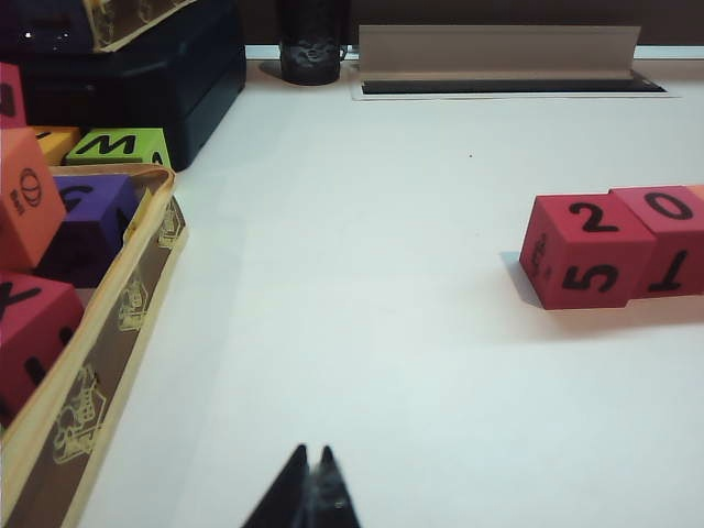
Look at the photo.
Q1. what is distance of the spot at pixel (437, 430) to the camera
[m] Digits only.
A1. 0.236

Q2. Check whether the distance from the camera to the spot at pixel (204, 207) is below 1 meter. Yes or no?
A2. Yes.

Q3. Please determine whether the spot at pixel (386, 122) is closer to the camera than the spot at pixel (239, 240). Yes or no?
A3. No.

